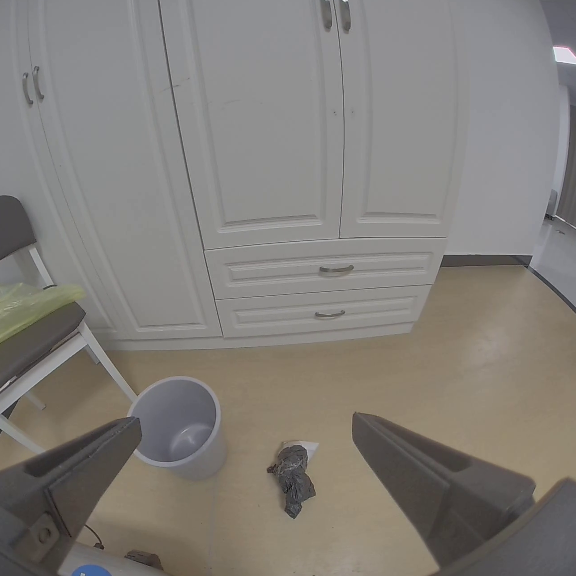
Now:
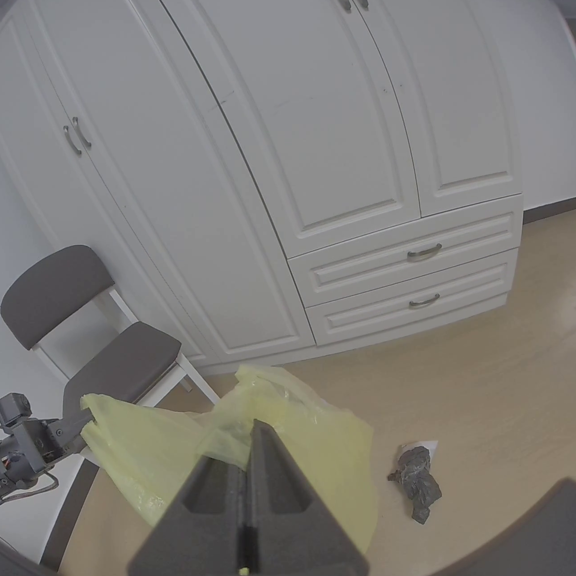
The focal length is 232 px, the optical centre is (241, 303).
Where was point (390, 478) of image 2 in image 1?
[269, 470]
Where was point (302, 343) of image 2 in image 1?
[210, 332]
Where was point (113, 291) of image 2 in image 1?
[33, 249]
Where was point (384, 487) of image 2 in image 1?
[263, 478]
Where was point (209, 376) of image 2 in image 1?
[116, 351]
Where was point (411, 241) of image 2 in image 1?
[325, 257]
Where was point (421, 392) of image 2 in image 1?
[311, 396]
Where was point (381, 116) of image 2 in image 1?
[323, 135]
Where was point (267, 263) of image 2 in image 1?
[185, 250]
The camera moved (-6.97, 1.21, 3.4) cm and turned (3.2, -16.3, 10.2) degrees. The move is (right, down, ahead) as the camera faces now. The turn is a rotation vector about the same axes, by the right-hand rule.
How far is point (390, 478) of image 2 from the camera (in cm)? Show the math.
Match in image 1: (269, 470)
Lens distortion: too large to triangulate
Estimated depth ≈ 44.0 cm
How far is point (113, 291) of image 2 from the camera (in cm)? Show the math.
Match in image 1: (33, 249)
Lens distortion: too large to triangulate
Estimated depth ≈ 77.4 cm
